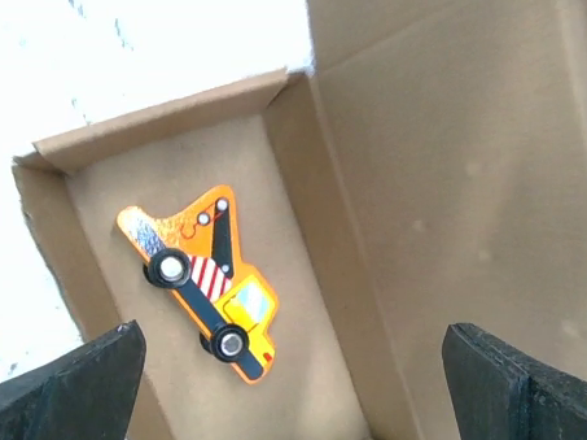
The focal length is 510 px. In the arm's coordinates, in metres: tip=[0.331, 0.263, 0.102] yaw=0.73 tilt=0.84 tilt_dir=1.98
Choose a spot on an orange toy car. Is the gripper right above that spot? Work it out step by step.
Orange toy car: pixel (191, 253)
Going straight down, the gripper lands at: (241, 298)
Offset right in the picture ~ -0.021 m
Offset up in the picture ~ 0.019 m
Picture right, in the arm's axes = (cos(yaw), sin(yaw)) = (cos(0.73), sin(0.73)) = (0.745, 0.667)
Picture up, in the arm's axes = (-sin(yaw), cos(yaw)) = (-0.667, 0.745)
Move = offset right * picture right + offset up * picture up = -0.021 * (0.745, 0.667) + 0.019 * (-0.667, 0.745) = (-0.028, 0.000) m
New position = tip + move = (0.331, 0.263) + (-0.028, 0.000) = (0.303, 0.263) m
Length of the move = sqrt((-0.028)**2 + 0.000**2) = 0.028 m
Lined up (within 0.02 m)? 0.028 >= 0.02, so no
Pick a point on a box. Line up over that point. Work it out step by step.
Box: pixel (496, 157)
Going straight down, the gripper lands at: (241, 298)
Offset right in the picture ~ 0.057 m
Offset up in the picture ~ 0.050 m
Picture right, in the arm's axes = (cos(yaw), sin(yaw)) = (cos(0.73), sin(0.73)) = (0.745, 0.667)
Picture up, in the arm's axes = (-sin(yaw), cos(yaw)) = (-0.667, 0.745)
Move = offset right * picture right + offset up * picture up = 0.057 * (0.745, 0.667) + 0.050 * (-0.667, 0.745) = (0.009, 0.075) m
New position = tip + move = (0.331, 0.263) + (0.009, 0.075) = (0.340, 0.338) m
Length of the move = sqrt(0.009**2 + 0.075**2) = 0.076 m
Lined up before moving (within 0.02 m)? 0.076 >= 0.02, so no
